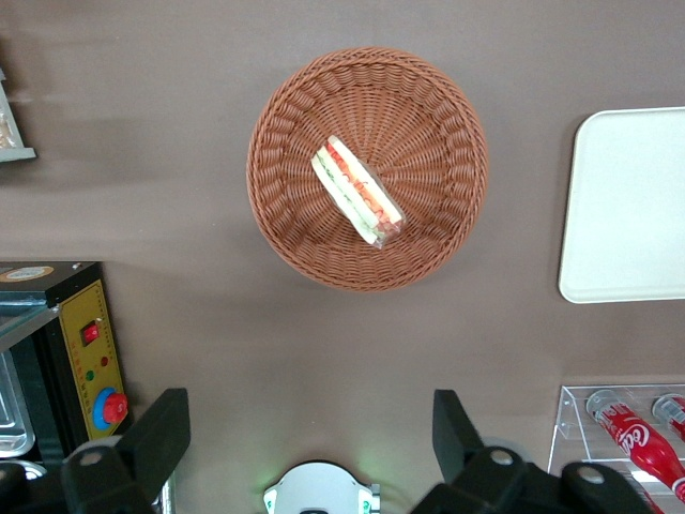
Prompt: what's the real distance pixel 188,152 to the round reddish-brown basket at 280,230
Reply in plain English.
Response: My estimate is 16.3cm.

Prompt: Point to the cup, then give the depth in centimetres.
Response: I can't tell, because I don't see any cup.

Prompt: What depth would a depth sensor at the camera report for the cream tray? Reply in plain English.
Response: 56.6cm, roughly.

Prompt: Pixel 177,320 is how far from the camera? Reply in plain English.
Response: Around 62.8cm.

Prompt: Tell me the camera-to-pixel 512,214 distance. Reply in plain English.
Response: The depth is 57.4cm.

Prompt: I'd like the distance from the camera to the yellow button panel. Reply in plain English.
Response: It's 56.4cm away.

